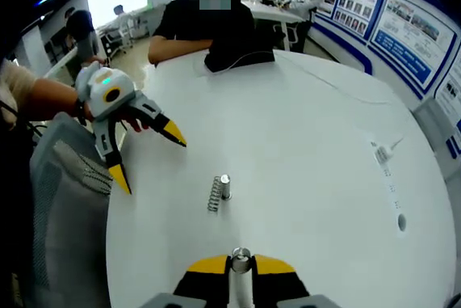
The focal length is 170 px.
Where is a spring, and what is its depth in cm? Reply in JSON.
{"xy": [215, 198], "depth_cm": 25.2}
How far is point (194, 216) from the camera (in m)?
0.239
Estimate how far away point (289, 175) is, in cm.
28.0
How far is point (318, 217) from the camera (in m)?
0.249
